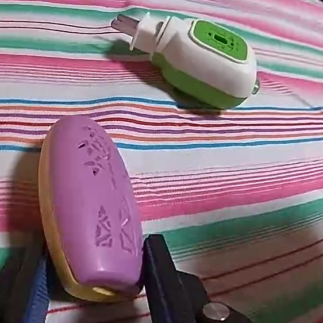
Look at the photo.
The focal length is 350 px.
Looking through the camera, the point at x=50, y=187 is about 11.1 cm away.
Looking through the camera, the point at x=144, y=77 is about 21.7 cm away.
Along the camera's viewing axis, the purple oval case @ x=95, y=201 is 11.0 cm out.
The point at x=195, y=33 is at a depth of 20.2 cm.
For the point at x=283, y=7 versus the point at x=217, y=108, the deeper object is the point at x=283, y=7.
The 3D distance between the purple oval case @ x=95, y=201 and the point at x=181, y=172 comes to 7.6 cm.
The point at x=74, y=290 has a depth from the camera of 10.1 cm.
